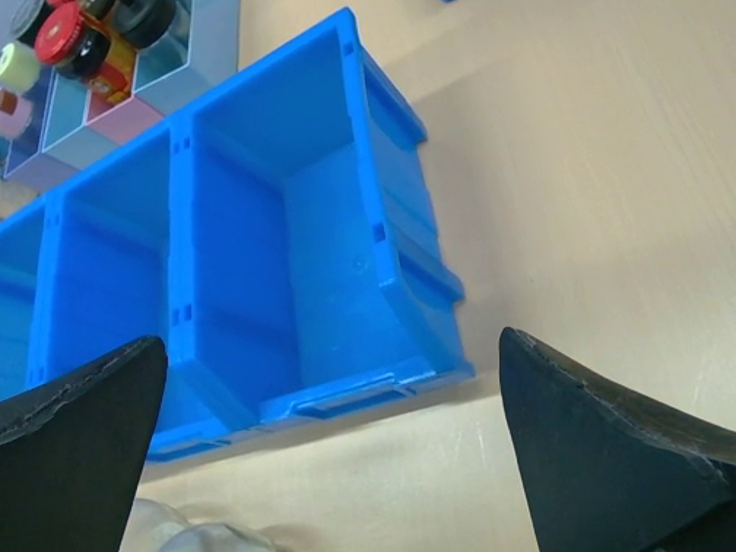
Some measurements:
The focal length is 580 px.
[INFO] front-most of point (609,516), the blue bin at (305,253): point (609,516)
[INFO] front-most of point (34,470), point (357,395): point (34,470)
[INFO] front-most of point (85,8), point (396,140): point (396,140)
[INFO] front-most of point (281,186), point (428,456): point (428,456)
[INFO] real distance point (609,516) to the blue bin at (305,253) (centimetres): 39.8
